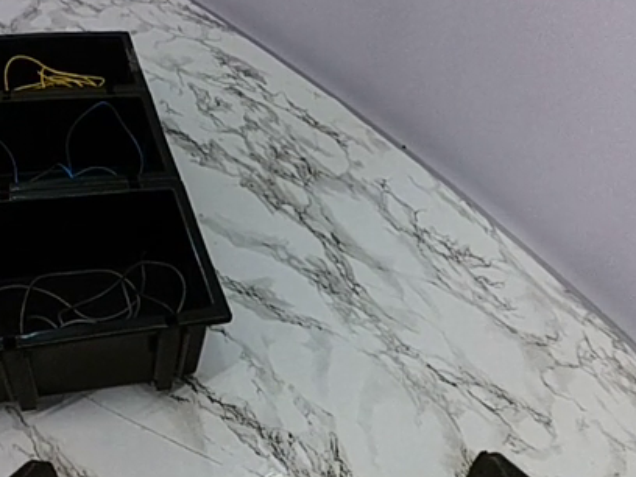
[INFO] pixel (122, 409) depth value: 0.315 m
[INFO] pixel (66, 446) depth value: 0.284 m
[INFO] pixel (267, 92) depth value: 0.644 m
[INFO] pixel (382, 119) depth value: 0.678 m
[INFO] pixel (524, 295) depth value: 0.516 m
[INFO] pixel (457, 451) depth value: 0.368 m
